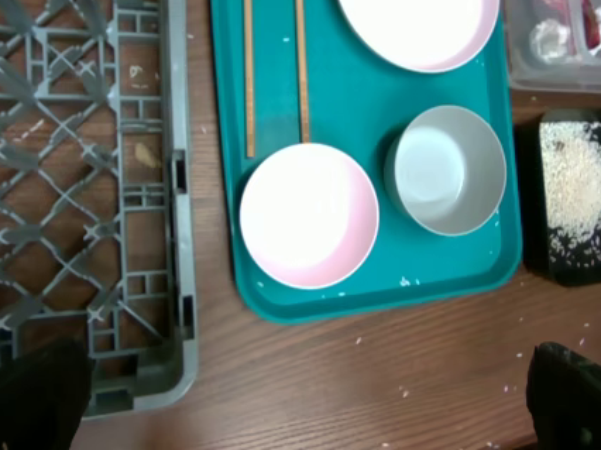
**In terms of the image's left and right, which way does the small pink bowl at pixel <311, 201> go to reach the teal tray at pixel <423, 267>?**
Right

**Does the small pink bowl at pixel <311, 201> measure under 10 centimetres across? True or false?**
False

